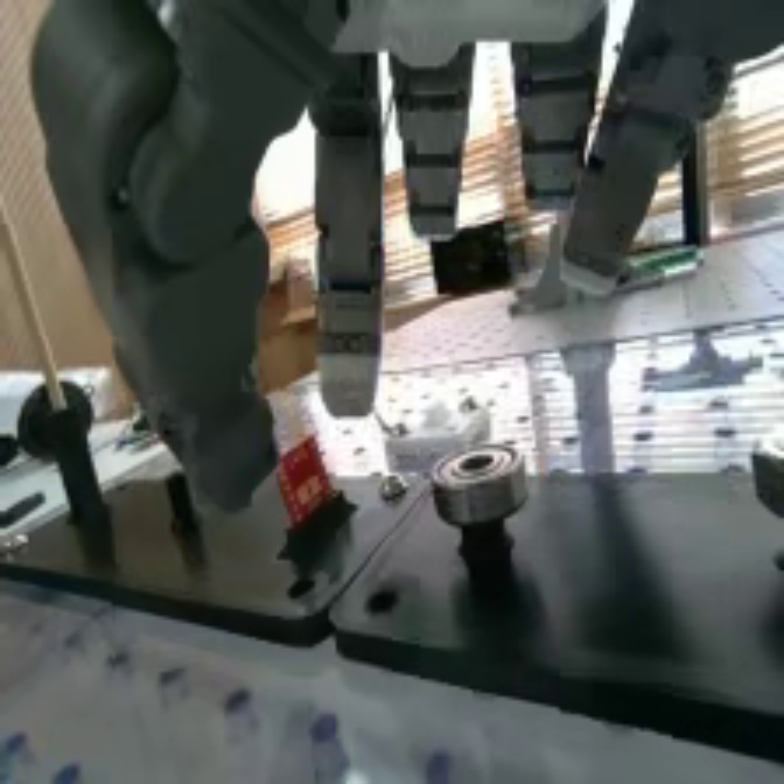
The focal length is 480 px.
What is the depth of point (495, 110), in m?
2.447
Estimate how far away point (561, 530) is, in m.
0.122
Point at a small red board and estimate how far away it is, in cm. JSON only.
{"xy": [302, 477], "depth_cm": 15.2}
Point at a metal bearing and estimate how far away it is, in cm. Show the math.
Pixel: (481, 484)
Edge pixels: (434, 496), (523, 476)
Span in pixels = √((523 − 434)² + (496 − 476)²) = 91 px
Actual span ≈ 2.2 cm
Depth = focal length × actual span / span in pixels = 480 × 2.2 / 91 = 11.6 cm
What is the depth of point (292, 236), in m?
3.444
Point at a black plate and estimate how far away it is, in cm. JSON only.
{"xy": [656, 603], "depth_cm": 9.2}
